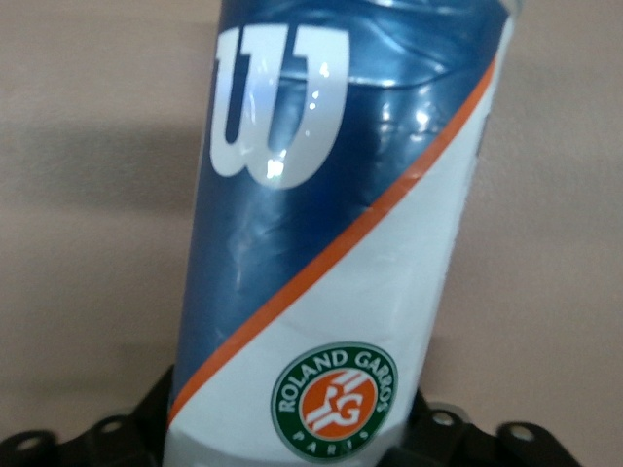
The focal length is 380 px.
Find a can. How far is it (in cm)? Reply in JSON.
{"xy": [351, 104], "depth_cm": 7.0}
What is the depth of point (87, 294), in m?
0.151
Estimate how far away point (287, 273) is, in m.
0.077
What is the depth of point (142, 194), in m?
0.143
